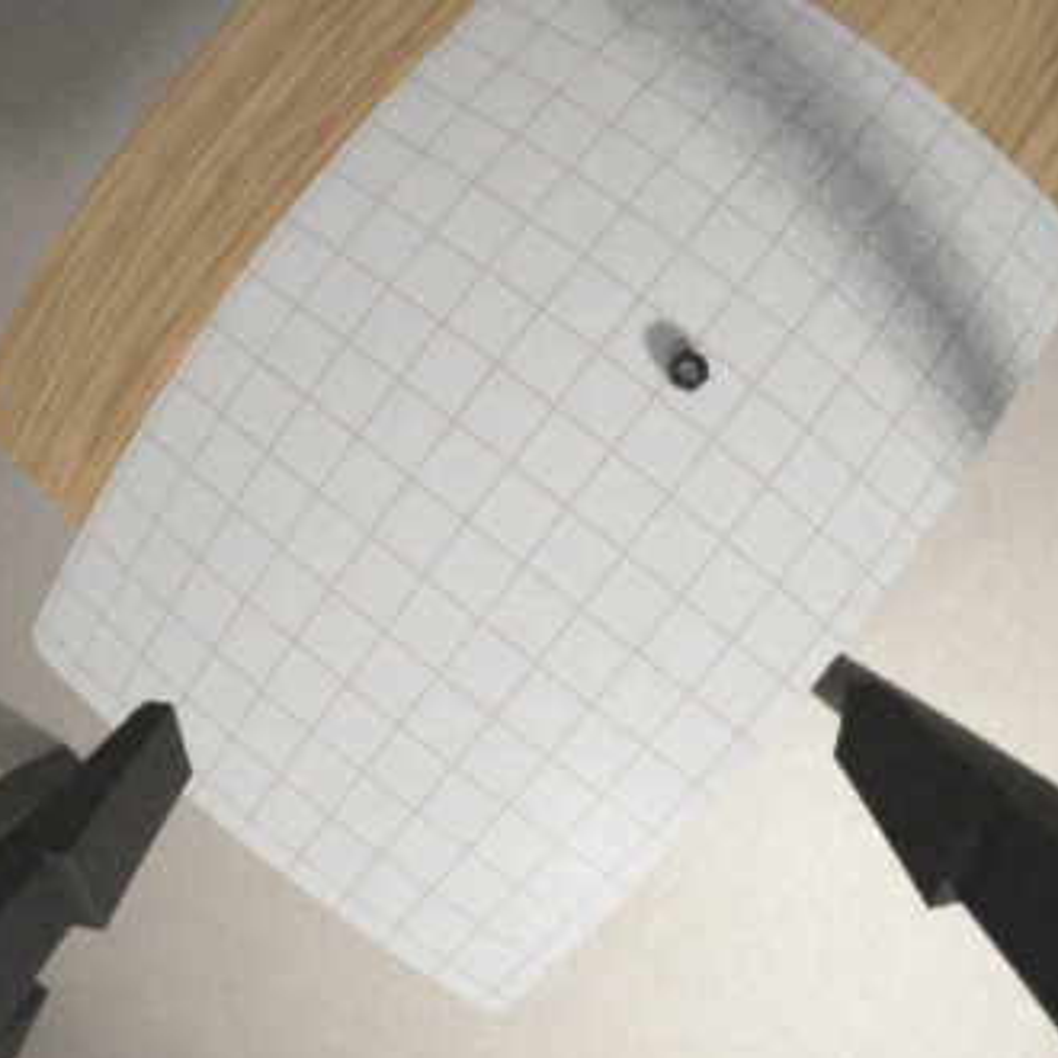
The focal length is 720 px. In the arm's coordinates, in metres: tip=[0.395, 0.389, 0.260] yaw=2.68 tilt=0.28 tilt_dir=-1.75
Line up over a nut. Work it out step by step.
Nut: pixel (697, 360)
Spot straight below the gripper: (555, 565)
Gap right in the image ≈ 0.075 m
Gap up in the image ≈ 0.103 m
Image right, in the arm's axes = (cos(yaw), sin(yaw)) = (cos(2.68), sin(2.68)) = (-0.895, 0.445)
Image up, in the arm's axes = (-sin(yaw), cos(yaw)) = (-0.445, -0.895)
Move = gap right × image right + gap up × image up = 0.075 × (-0.895, 0.445) + 0.103 × (-0.445, -0.895) = (-0.113, -0.059) m
Target = tip + move = (0.395, 0.389) + (-0.113, -0.059) = (0.282, 0.330) m
Distance to move = √((-0.113)² + (-0.059)²) = 0.127 m
Already lined up (within 0.02 m)? 0.127 ≥ 0.02, so no
